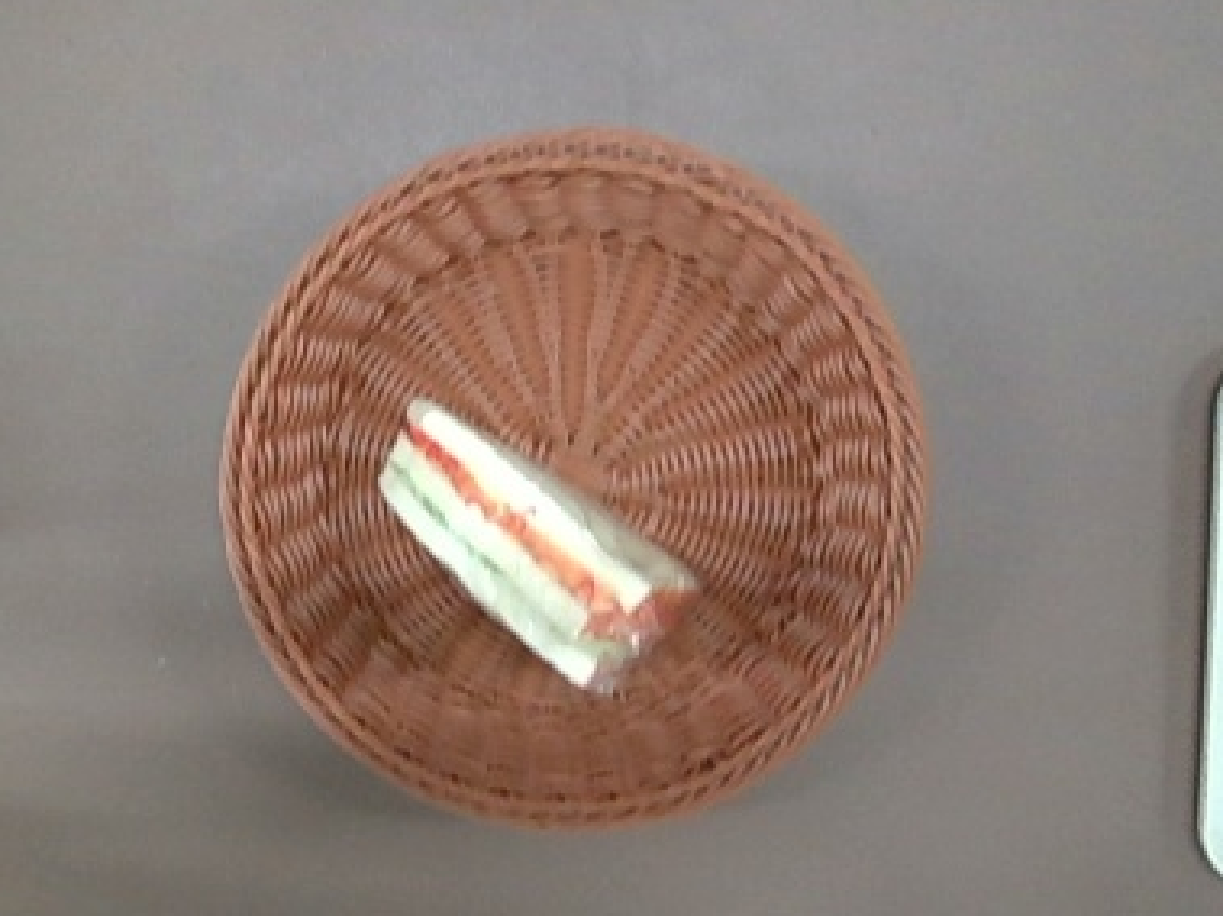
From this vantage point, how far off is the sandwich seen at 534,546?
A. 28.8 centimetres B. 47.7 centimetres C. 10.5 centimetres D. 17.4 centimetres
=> B. 47.7 centimetres
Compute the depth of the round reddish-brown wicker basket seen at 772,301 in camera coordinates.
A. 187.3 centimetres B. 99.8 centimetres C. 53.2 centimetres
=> C. 53.2 centimetres
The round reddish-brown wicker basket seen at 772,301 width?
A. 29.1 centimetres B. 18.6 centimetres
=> A. 29.1 centimetres
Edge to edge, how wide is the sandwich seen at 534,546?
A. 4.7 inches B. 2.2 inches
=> B. 2.2 inches
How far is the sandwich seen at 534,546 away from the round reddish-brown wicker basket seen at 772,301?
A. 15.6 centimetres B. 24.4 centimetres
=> A. 15.6 centimetres
